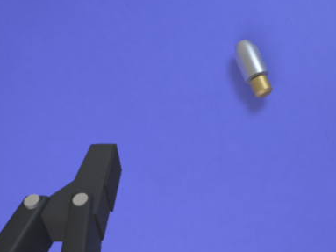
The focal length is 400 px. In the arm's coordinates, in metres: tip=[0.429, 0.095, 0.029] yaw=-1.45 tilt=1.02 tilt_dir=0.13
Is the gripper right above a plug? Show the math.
Plug: pixel (253, 68)
Where the gripper would land if it went straight down: (226, 195)
Offset right in the image ≈ 0.021 m
Offset up in the image ≈ 0.084 m
Image right, in the arm's axes = (cos(yaw), sin(yaw)) = (cos(-1.45), sin(-1.45)) = (0.121, -0.993)
Image up, in the arm's axes = (-sin(yaw), cos(yaw)) = (0.993, 0.121)
Move = offset right · image right + offset up · image up = 0.021 · (0.121, -0.993) + 0.084 · (0.993, 0.121) = (0.086, -0.011) m
Goal = tip + move = (0.429, 0.095) + (0.086, -0.011) = (0.515, 0.084) m
Distance to move = √(0.086² + (-0.011)²) = 0.087 m
Lined up (within 0.02 m)? 0.087 ≥ 0.02, so no
